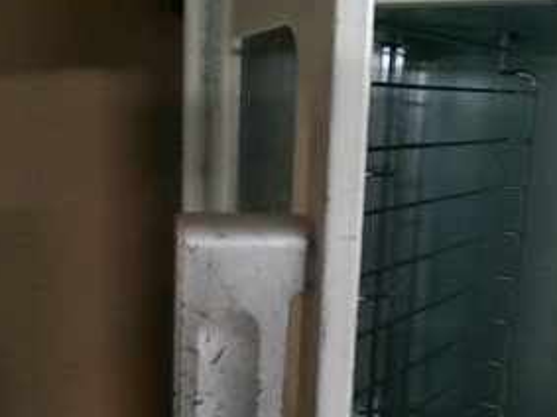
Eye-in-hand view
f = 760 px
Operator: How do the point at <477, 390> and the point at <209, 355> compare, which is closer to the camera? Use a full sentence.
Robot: Between the point at <209, 355> and the point at <477, 390>, the nearer to the camera turns out to be the point at <209, 355>.
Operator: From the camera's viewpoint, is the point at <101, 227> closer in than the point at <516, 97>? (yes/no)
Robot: yes
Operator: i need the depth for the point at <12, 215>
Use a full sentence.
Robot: From where the picture was taken, the point at <12, 215> is about 27.4 centimetres away.
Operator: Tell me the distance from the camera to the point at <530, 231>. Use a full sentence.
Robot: In camera coordinates, the point at <530, 231> has a depth of 44.9 centimetres.
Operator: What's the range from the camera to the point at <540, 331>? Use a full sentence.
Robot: Looking through the camera, the point at <540, 331> is about 45.0 centimetres away.
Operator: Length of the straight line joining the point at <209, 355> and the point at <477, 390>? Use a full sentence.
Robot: The Euclidean distance from the point at <209, 355> to the point at <477, 390> measures 35.6 centimetres.
